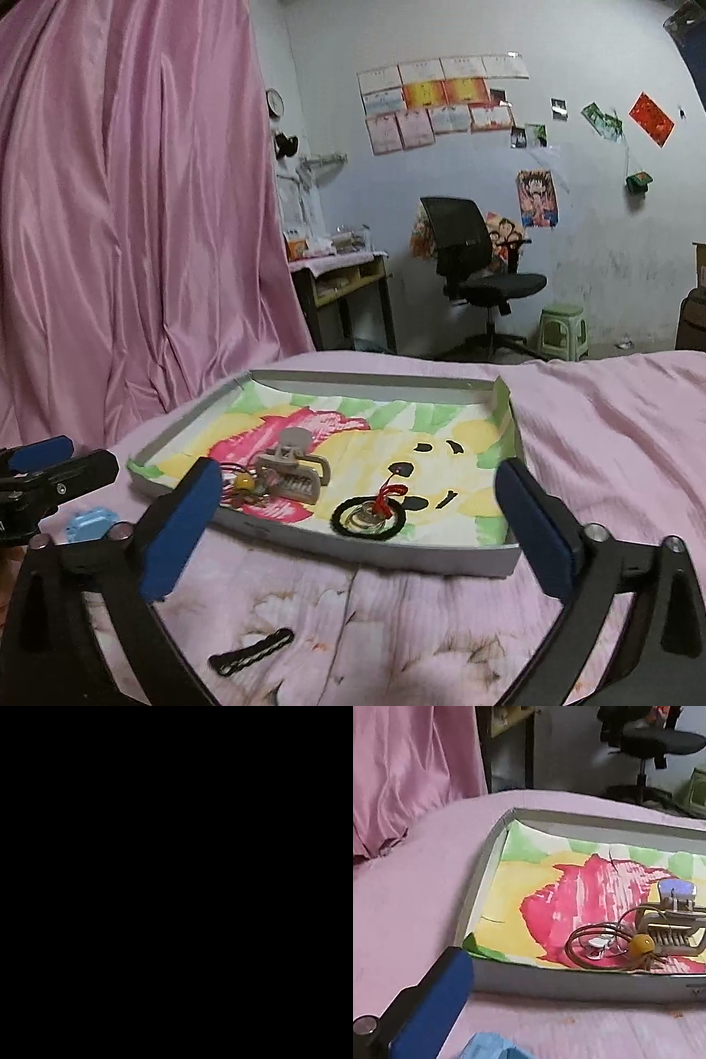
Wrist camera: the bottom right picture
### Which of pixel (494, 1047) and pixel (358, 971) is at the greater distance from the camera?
Pixel (358, 971)

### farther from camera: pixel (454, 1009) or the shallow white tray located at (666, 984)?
The shallow white tray located at (666, 984)

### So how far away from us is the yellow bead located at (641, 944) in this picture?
Around 243 millimeters

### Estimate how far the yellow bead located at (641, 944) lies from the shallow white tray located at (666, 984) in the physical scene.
Around 39 millimeters

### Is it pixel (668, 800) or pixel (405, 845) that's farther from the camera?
Pixel (668, 800)

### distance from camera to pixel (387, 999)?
Around 223 millimeters

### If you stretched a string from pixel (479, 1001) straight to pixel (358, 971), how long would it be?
Around 98 millimeters

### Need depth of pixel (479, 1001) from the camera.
Around 231 millimeters

